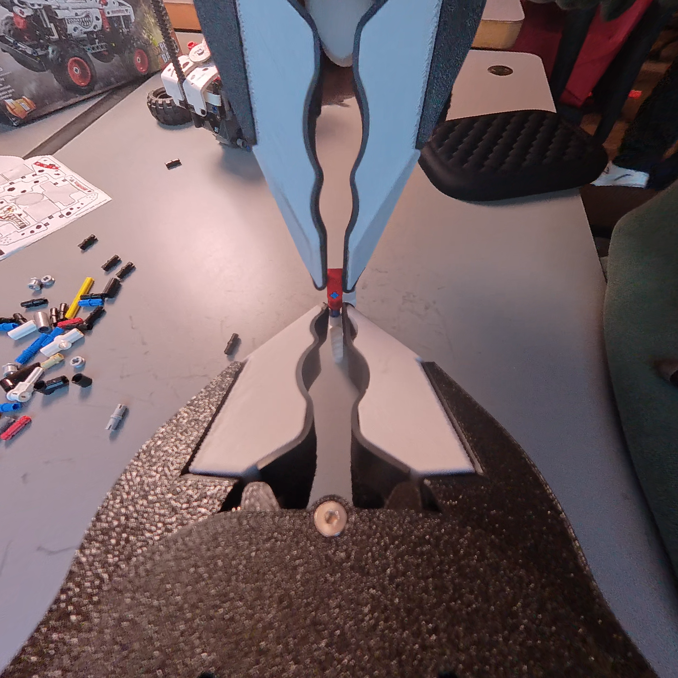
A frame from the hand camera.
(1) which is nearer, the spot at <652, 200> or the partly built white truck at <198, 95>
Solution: spot at <652, 200>
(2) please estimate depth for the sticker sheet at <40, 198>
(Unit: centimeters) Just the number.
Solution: 28.8
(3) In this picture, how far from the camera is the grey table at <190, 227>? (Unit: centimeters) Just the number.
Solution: 26.9
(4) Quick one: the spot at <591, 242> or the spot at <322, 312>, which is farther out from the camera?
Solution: spot at <591, 242>
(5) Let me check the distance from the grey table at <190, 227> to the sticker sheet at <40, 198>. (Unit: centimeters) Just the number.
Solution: 16.7
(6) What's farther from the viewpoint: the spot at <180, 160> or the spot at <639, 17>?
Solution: spot at <639, 17>
